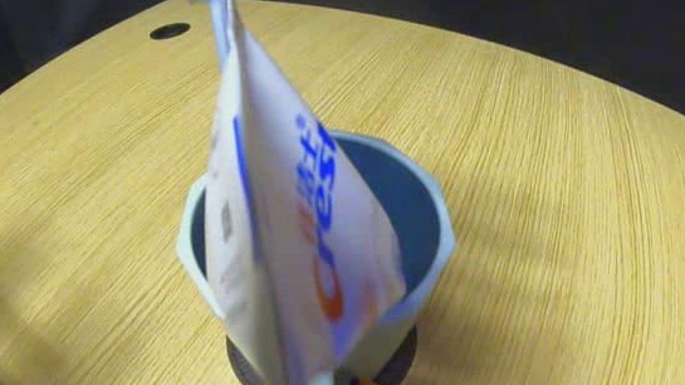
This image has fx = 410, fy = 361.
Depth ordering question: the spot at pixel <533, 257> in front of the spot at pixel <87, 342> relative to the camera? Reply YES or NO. NO
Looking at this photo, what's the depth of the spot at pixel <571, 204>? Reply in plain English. Somewhere near 0.265 m.
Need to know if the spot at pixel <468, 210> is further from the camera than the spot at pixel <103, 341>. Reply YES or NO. YES
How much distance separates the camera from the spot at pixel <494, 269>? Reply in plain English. Its depth is about 0.231 m.
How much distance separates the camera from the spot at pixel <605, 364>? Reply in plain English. Roughly 0.179 m.
